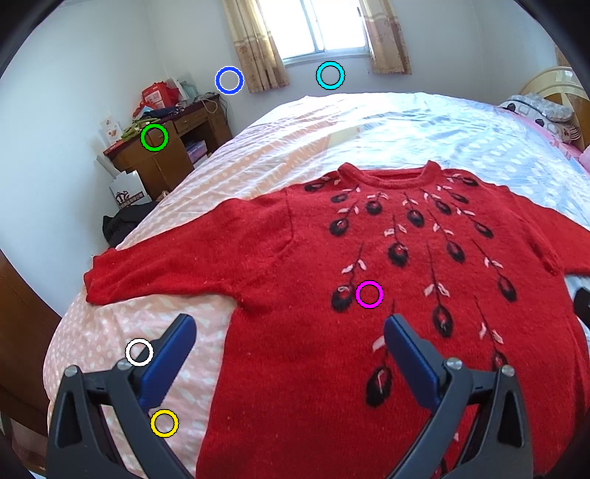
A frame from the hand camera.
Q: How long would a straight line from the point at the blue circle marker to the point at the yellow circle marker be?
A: The distance separating the point at the blue circle marker and the point at the yellow circle marker is roughly 8.4 ft.
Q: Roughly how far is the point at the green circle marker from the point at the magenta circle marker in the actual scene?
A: The point at the green circle marker and the point at the magenta circle marker are 5.6 ft apart.
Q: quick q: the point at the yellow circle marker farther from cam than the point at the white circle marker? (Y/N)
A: N
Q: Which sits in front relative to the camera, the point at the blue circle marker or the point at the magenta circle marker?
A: For the point at the blue circle marker versus the point at the magenta circle marker, closer to the camera is the point at the magenta circle marker.
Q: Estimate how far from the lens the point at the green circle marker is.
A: The distance between the lens and the point at the green circle marker is 4.1 ft.
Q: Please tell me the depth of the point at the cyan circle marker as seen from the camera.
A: From the lens, the point at the cyan circle marker is about 5.2 ft away.
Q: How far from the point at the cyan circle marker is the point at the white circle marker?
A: Straight-line distance, the point at the white circle marker to the point at the cyan circle marker: 7.6 ft.
